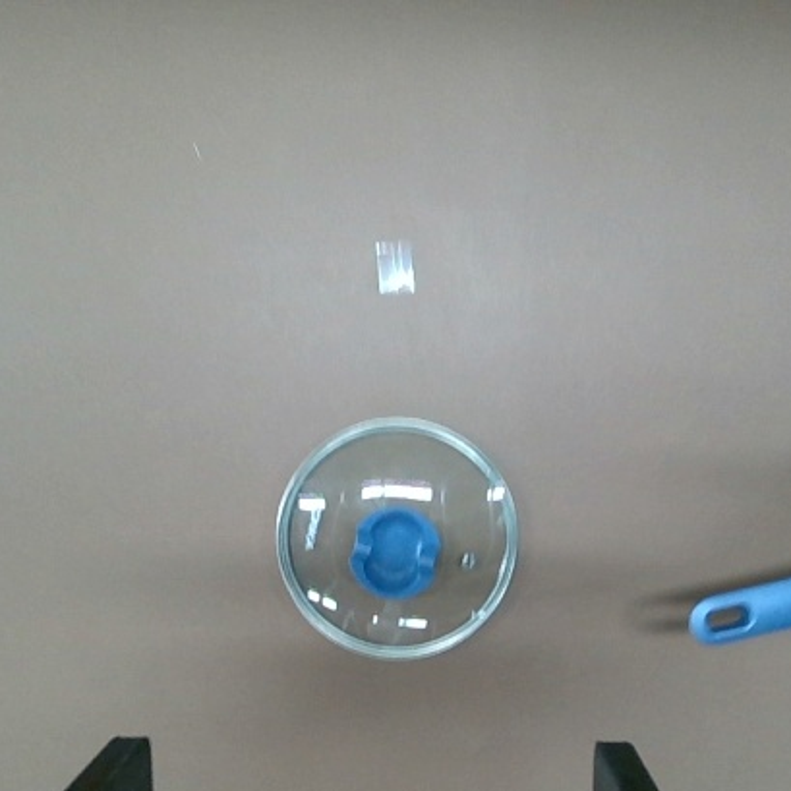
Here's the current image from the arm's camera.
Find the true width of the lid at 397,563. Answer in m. 0.174 metres
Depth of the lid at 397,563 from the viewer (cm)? 51.6 centimetres
